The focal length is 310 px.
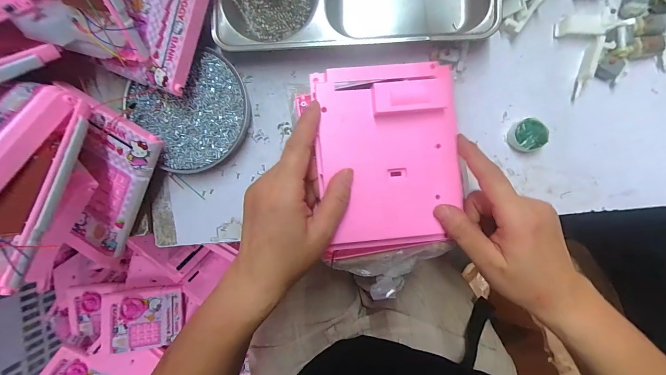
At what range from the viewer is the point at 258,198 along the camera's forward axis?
239 mm

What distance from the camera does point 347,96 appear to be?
0.263 metres

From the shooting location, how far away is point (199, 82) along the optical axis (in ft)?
1.088

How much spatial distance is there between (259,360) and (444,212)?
34.6 cm

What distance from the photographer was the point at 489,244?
243 millimetres

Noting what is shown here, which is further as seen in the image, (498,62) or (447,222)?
(498,62)

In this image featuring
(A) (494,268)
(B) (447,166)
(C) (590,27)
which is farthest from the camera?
(C) (590,27)

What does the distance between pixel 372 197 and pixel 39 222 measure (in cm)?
26.0

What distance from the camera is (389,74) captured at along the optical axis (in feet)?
0.858

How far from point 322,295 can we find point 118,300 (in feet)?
1.747

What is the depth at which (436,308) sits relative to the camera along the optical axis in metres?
0.414

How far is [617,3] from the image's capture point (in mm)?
312

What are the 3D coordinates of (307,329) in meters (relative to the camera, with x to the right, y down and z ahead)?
(-0.034, 0.191, 0.411)

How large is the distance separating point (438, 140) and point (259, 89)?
0.670ft

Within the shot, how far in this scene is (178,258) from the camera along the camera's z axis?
0.698 m

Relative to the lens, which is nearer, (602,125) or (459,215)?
(459,215)

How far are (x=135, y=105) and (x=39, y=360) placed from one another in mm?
967

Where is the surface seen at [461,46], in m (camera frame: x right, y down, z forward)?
(0.132, -0.145, 0.317)

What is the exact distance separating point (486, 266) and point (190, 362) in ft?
0.859

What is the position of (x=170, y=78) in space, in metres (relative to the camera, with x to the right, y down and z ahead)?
(-0.156, -0.104, 0.294)

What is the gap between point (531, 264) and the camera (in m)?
0.232

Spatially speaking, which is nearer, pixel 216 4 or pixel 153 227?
pixel 216 4

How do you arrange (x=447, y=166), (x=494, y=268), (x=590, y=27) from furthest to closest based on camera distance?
(x=590, y=27) → (x=447, y=166) → (x=494, y=268)
